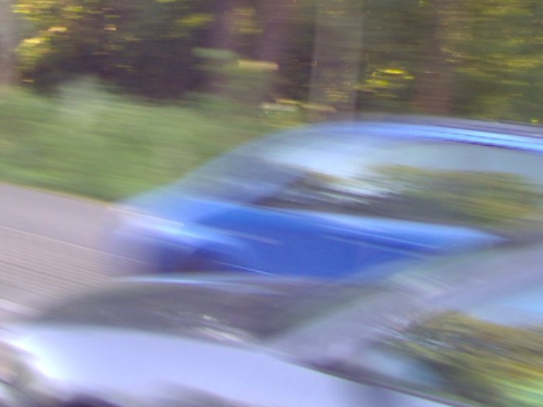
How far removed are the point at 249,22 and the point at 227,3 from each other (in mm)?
4114

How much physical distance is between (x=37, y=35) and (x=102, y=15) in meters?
3.09

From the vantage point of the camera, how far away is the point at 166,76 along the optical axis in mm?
24546

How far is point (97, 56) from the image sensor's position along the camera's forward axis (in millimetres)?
25371

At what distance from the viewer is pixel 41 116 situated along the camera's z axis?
12663mm

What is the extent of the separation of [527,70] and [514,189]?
929 cm

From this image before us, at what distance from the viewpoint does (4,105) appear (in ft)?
47.6

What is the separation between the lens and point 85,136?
11.3 metres

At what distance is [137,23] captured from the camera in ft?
72.3

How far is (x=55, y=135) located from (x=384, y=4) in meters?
6.85

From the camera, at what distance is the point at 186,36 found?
2174 centimetres

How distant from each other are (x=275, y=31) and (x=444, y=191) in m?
12.4

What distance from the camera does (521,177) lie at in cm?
475

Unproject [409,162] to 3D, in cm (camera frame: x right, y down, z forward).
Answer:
(80, -24, 495)

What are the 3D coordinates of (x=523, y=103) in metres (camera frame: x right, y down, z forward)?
(3.91, -1.55, 13.33)

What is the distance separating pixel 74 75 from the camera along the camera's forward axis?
2497 centimetres

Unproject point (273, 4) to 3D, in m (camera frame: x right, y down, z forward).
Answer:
(0.04, -3.98, 16.80)
